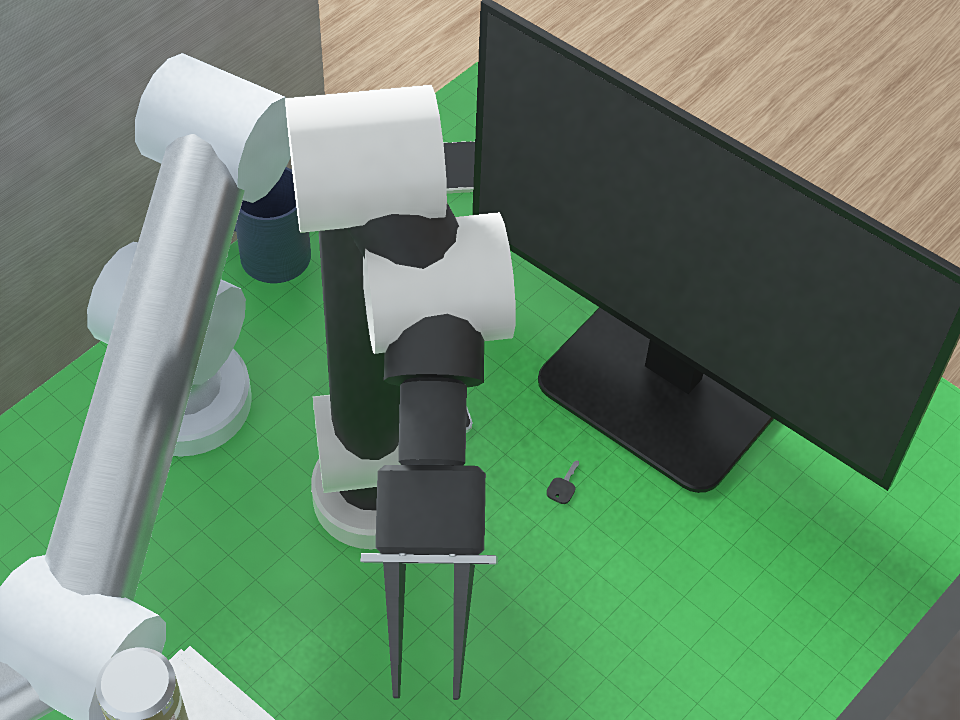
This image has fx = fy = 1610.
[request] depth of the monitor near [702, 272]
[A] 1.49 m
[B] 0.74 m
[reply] A
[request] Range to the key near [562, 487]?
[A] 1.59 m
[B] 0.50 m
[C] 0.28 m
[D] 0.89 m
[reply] A
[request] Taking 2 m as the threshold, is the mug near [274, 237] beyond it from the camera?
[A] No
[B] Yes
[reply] A
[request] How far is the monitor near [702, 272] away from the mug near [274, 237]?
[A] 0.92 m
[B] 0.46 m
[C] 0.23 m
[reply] B
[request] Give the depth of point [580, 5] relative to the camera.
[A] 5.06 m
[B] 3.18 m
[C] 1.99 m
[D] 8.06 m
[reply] B
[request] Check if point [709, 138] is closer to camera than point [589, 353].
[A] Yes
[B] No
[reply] A
